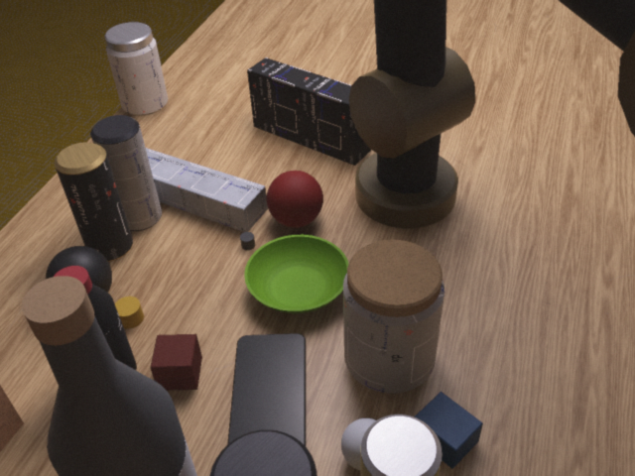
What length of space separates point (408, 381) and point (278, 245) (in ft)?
0.725

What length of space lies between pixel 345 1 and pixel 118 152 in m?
0.682

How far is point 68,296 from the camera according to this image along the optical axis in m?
0.325

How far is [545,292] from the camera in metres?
0.714

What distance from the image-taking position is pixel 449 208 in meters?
0.799

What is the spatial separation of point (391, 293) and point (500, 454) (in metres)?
0.172

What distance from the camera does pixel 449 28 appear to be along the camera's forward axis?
3.792 ft

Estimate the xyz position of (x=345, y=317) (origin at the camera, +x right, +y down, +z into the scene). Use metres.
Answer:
(0.025, 0.071, 0.599)

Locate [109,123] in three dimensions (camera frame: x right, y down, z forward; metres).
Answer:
(-0.227, -0.125, 0.737)

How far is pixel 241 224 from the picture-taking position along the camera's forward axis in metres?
0.792

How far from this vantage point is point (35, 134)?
90.84 inches

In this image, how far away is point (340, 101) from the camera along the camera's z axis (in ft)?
2.729

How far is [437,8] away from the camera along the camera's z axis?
650 mm

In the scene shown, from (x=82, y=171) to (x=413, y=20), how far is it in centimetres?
35.9

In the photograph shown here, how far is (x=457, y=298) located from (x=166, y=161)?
1.299 ft

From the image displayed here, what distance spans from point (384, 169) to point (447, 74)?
0.427 ft

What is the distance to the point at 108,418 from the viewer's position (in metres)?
0.363

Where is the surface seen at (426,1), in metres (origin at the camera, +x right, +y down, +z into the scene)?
(0.103, -0.224, 0.640)
